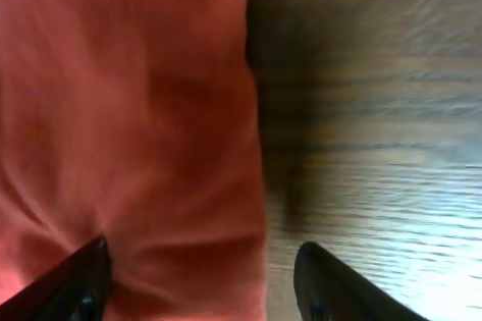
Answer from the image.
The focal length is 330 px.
Prompt: What's the sideways correction so the jaws line up with the orange-red short-sleeved T-shirt at pixel 82,108?
Options: 39 mm to the right | 39 mm to the left
Response: 39 mm to the left

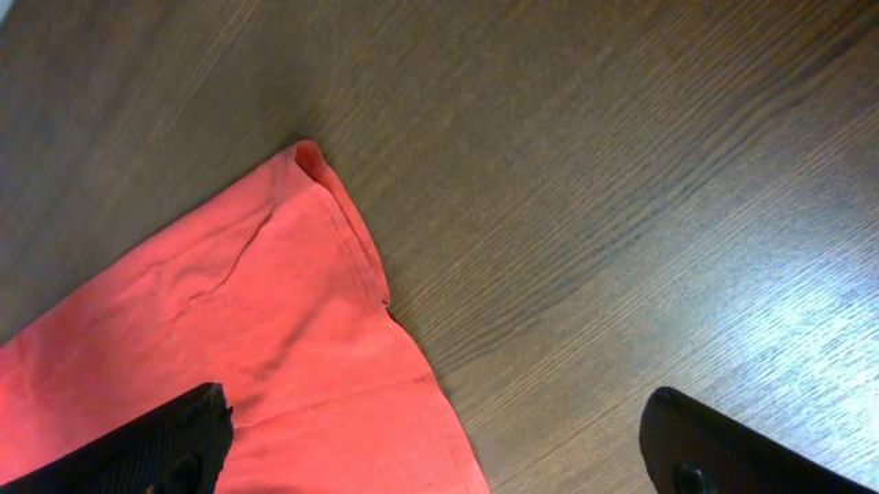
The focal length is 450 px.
Prompt: What's the sideways correction so the jaws line up with the shirt at pixel 206,342?
Options: 176 mm to the left | 176 mm to the right
Response: 176 mm to the left

